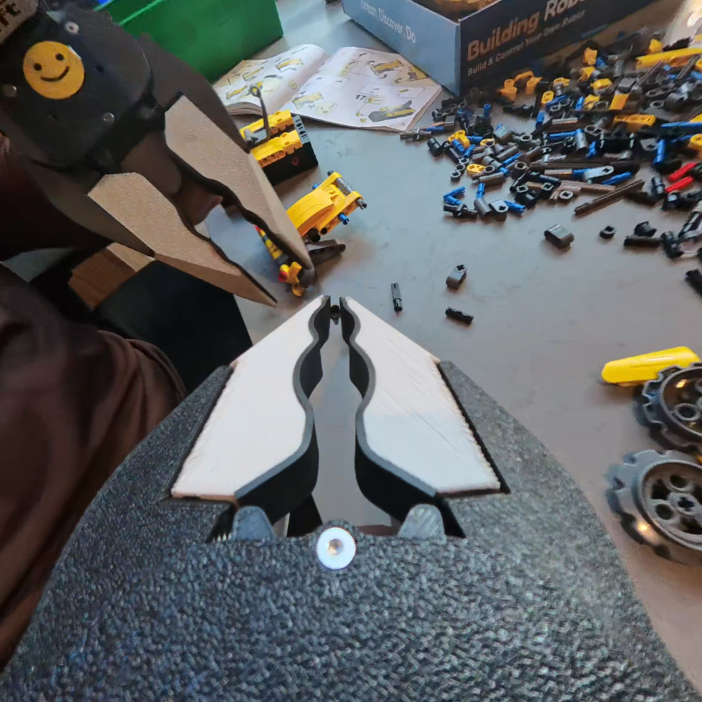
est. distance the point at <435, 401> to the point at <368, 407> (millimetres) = 17
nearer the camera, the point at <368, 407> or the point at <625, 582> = point at <625, 582>
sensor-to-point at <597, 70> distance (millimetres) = 258
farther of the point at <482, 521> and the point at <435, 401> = point at <435, 401>
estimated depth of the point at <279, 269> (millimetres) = 264
